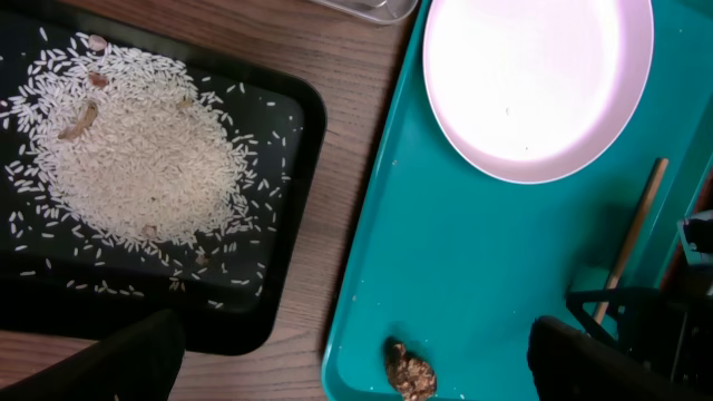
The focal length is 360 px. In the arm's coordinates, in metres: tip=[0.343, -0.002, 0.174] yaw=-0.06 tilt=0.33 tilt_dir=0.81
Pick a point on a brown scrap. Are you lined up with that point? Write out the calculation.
Brown scrap: pixel (72, 133)
Where the gripper would land: (306, 206)
Gap right in the picture ≈ -0.143 m
Gap up in the picture ≈ 0.048 m
Picture right, in the arm's axes = (cos(yaw), sin(yaw)) = (cos(-0.06), sin(-0.06)) = (0.998, -0.060)
Picture up, in the arm's axes = (-sin(yaw), cos(yaw)) = (0.060, 0.998)
Move = gap right × picture right + gap up × picture up = -0.143 × (0.998, -0.060) + 0.048 × (0.060, 0.998) = (-0.140, 0.056) m
Target = tip + move = (0.343, -0.002) + (-0.140, 0.056) = (0.203, 0.054) m
Length of the move = √((-0.140)² + 0.056²) = 0.151 m
Lined up (within 0.02 m)? 0.151 ≥ 0.02, so no
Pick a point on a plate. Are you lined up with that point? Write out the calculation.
Plate: pixel (538, 62)
Where the gripper would land: (306, 206)
Gap right in the picture ≈ 0.182 m
Gap up in the picture ≈ 0.103 m
Picture right, in the arm's axes = (cos(yaw), sin(yaw)) = (cos(-0.06), sin(-0.06)) = (0.998, -0.060)
Picture up, in the arm's axes = (-sin(yaw), cos(yaw)) = (0.060, 0.998)
Move = gap right × picture right + gap up × picture up = 0.182 × (0.998, -0.060) + 0.103 × (0.060, 0.998) = (0.188, 0.092) m
Target = tip + move = (0.343, -0.002) + (0.188, 0.092) = (0.531, 0.090) m
Length of the move = √(0.188² + 0.092²) = 0.209 m
Lined up (within 0.02 m)? 0.209 ≥ 0.02, so no
